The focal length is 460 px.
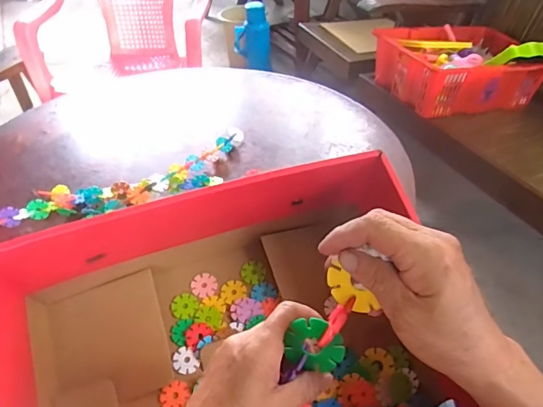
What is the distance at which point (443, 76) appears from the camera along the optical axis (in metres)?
1.17

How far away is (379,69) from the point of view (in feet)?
4.50

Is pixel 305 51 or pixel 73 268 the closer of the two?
pixel 73 268

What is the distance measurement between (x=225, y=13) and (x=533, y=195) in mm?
1449

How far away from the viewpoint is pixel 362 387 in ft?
1.69

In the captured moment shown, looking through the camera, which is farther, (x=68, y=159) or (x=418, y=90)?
(x=418, y=90)

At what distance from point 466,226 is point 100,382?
117.5 centimetres

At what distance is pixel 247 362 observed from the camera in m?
0.30

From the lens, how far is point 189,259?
0.59 m

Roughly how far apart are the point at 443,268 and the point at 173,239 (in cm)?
32.1

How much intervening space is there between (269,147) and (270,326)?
22.41 inches

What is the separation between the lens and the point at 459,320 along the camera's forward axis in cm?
25.2

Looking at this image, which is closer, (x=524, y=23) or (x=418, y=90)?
(x=418, y=90)

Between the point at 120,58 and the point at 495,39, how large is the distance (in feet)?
3.92

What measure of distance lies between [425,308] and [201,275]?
0.37 metres

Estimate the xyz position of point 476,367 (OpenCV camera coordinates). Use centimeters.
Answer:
(11.5, 9.2, 25.5)

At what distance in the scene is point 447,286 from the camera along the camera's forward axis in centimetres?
25.2

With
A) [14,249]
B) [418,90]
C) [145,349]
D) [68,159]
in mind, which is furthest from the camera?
[418,90]

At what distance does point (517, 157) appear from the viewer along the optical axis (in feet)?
3.67

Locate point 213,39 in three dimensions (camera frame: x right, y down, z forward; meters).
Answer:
(-0.288, -0.820, 2.325)

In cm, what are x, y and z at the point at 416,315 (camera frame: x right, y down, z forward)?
(8.2, 6.4, 25.9)

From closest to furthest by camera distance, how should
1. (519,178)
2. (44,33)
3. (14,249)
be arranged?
(14,249)
(519,178)
(44,33)

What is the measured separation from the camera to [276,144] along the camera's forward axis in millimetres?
859
